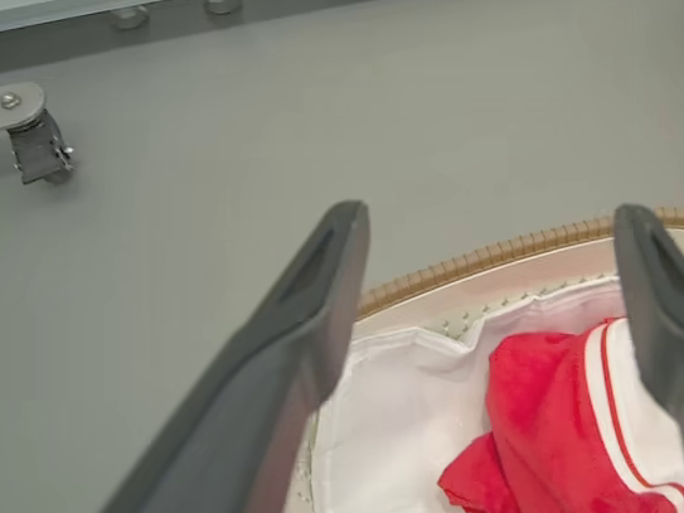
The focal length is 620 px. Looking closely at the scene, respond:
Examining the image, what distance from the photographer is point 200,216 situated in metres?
0.542

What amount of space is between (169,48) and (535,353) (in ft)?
1.623

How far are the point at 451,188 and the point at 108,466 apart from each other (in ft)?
1.042

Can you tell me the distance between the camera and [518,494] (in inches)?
11.95

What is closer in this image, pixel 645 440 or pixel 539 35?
pixel 645 440

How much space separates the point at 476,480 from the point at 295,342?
0.270 metres

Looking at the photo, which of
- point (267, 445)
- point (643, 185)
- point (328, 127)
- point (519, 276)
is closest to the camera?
point (267, 445)

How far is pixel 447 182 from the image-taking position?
1.727ft

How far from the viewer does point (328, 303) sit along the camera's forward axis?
89mm

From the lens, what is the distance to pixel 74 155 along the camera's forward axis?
59.2 cm

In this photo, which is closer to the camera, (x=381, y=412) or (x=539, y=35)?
(x=381, y=412)

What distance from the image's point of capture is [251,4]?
672 mm

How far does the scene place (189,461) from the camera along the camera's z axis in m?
0.070

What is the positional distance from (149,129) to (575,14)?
44.5 cm

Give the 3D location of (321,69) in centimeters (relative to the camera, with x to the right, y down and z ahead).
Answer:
(-1.9, -18.4, 60.9)

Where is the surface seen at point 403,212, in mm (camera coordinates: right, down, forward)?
(52, -37, 517)

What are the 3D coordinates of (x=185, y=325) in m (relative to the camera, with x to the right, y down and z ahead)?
(-0.111, 0.049, 0.495)

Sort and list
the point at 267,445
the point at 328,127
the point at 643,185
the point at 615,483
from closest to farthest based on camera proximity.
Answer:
1. the point at 267,445
2. the point at 615,483
3. the point at 643,185
4. the point at 328,127

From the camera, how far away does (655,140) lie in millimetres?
520

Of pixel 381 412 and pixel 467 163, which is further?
pixel 467 163

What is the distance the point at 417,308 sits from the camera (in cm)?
33.1

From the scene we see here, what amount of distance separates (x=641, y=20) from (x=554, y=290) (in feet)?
1.358
